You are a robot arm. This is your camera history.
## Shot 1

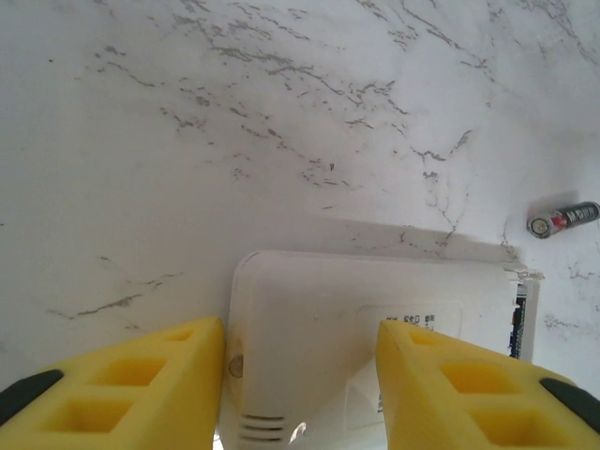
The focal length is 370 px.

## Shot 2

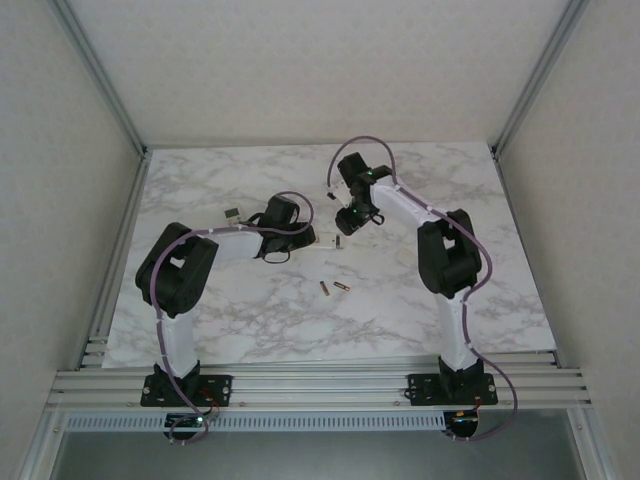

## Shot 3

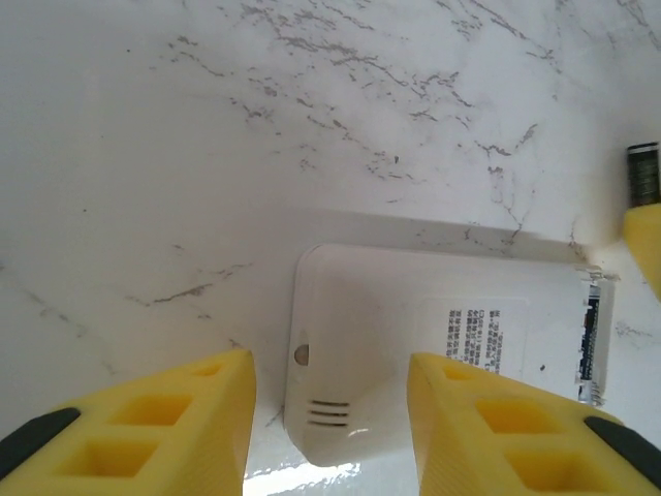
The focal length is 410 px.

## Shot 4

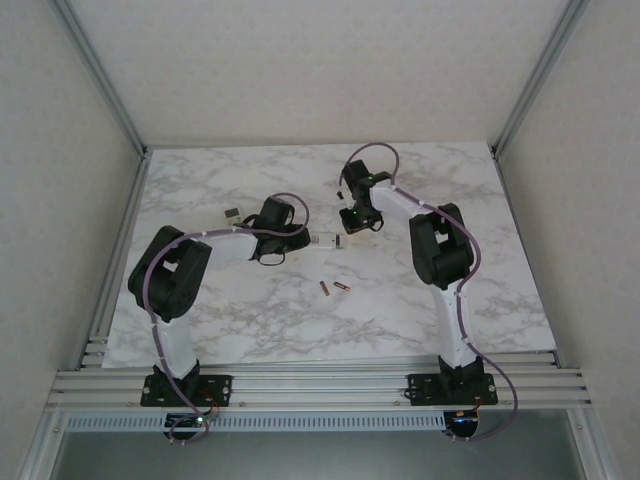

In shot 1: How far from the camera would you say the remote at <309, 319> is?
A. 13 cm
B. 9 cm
B
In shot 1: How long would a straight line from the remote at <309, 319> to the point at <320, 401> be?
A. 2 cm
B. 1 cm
A
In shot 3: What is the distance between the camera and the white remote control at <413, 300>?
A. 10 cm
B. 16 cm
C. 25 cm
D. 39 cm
A
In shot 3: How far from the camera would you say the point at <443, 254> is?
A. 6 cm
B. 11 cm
B
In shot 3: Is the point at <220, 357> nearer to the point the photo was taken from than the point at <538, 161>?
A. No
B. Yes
B
